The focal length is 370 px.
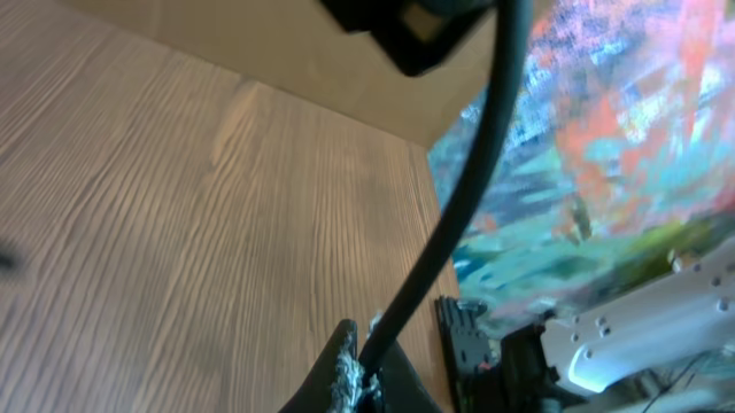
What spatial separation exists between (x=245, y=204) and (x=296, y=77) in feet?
1.077

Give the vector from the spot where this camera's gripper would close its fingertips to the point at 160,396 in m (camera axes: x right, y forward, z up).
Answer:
(-0.194, 0.249, -0.143)

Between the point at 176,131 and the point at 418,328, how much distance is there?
1.510ft

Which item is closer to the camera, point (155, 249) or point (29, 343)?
point (29, 343)

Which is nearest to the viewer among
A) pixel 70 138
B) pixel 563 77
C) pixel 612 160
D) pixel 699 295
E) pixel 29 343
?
pixel 699 295

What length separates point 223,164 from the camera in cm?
55.6

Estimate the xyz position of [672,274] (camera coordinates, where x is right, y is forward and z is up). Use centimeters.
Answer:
(25.9, 31.5, -5.8)

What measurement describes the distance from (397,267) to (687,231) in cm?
117.7

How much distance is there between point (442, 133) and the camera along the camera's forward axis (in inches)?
34.01

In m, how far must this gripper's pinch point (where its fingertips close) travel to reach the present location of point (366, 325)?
0.425

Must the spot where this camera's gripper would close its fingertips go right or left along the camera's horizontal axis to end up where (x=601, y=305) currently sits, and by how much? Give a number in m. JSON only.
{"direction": "right", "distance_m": 0.226}

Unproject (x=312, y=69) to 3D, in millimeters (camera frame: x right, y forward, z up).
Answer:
(-109, 725, 269)

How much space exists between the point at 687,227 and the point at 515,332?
3.801 feet

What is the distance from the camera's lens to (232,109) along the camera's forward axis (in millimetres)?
642

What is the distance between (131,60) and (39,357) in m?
0.474

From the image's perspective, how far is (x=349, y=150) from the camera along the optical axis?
28.73 inches

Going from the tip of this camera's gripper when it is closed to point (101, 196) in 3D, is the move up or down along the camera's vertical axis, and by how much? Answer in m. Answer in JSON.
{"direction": "up", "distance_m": 0.046}

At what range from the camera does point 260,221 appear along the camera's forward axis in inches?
20.63

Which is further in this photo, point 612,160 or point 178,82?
point 612,160

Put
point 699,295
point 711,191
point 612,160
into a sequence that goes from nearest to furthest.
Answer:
point 699,295
point 612,160
point 711,191

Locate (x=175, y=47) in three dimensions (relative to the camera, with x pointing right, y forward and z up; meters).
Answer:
(-0.351, 0.671, 0.290)

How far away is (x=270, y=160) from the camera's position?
2.001 feet

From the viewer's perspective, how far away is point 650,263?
1355mm

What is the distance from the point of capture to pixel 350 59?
713 mm

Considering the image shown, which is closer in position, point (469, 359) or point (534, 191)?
point (469, 359)

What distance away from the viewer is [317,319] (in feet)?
1.547

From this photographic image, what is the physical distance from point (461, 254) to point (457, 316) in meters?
0.727
